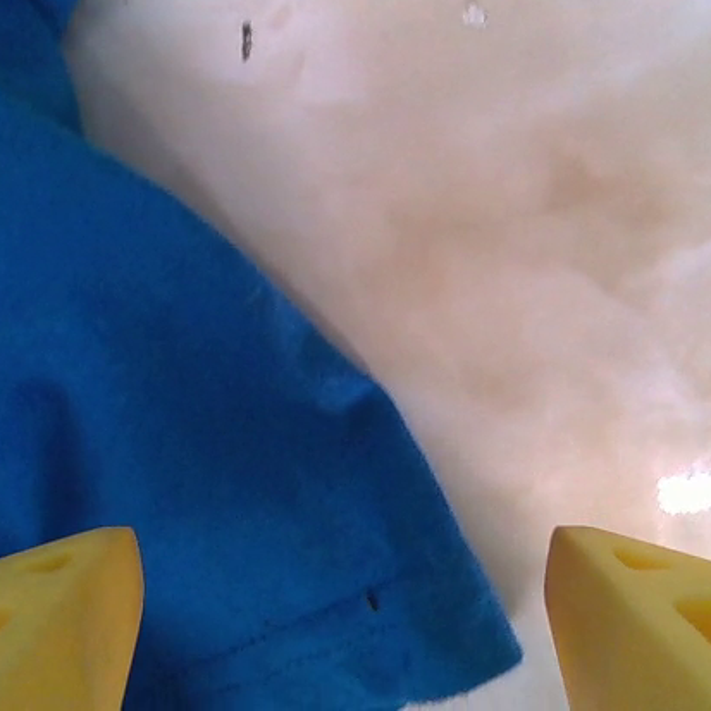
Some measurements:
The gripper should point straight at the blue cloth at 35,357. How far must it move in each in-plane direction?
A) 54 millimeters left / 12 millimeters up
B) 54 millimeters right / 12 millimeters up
A) 54 millimeters left / 12 millimeters up
